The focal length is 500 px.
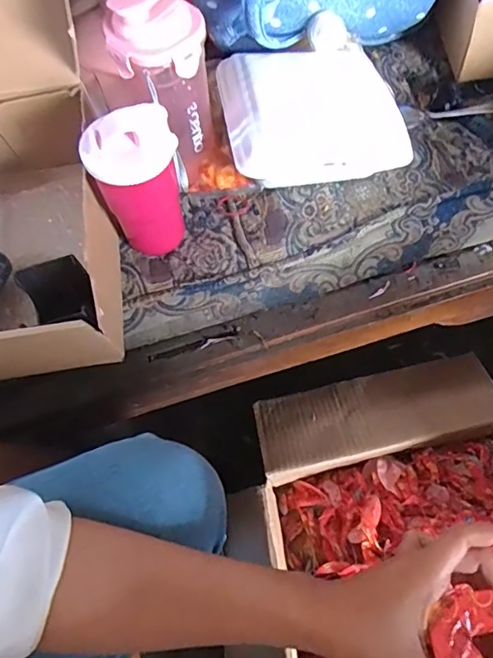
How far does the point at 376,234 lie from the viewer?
1.697ft

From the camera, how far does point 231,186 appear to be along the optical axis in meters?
0.557

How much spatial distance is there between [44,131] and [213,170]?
182mm

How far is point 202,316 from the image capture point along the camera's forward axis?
0.537m

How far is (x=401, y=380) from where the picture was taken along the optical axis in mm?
714

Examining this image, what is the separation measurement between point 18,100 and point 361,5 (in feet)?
1.255

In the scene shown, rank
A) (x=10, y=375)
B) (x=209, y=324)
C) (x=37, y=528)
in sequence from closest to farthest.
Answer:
(x=37, y=528), (x=10, y=375), (x=209, y=324)

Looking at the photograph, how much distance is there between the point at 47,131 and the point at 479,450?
2.180 feet

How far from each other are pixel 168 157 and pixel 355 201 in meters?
0.213

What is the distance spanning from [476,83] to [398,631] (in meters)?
0.622

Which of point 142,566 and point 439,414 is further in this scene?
point 439,414

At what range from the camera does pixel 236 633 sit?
1.013 ft

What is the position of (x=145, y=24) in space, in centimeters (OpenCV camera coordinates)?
(-8.3, -25.5, 41.6)

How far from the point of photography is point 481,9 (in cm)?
52.1

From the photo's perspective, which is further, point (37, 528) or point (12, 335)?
point (12, 335)

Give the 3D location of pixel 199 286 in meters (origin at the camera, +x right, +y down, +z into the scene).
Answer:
(-0.047, -0.044, 0.514)

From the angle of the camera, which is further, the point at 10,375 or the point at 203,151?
the point at 203,151

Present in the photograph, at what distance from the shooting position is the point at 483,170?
0.532 metres

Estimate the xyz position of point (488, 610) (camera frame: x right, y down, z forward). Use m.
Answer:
(0.142, 0.164, 0.289)

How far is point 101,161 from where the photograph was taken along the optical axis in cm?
42.0

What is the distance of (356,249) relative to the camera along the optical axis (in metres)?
0.522

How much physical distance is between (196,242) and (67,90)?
0.191 metres

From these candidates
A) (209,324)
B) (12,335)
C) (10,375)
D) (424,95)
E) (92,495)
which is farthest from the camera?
(424,95)
